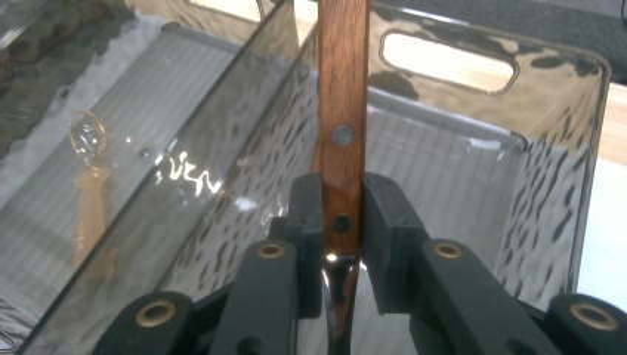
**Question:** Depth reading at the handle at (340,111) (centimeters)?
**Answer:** ~8.1 centimetres.

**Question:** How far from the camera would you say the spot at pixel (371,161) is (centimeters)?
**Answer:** ~23.4 centimetres.

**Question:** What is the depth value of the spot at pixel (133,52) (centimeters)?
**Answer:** ~29.2 centimetres.

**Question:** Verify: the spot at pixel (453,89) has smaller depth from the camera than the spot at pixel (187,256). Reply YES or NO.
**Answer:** NO.

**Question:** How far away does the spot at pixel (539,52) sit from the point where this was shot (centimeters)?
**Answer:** ~17.5 centimetres.

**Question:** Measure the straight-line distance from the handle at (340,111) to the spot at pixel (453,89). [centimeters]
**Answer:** ~17.4 centimetres.

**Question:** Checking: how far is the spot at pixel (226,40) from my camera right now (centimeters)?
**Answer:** ~29.5 centimetres.

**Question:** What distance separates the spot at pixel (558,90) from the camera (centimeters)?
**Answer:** ~18.5 centimetres.

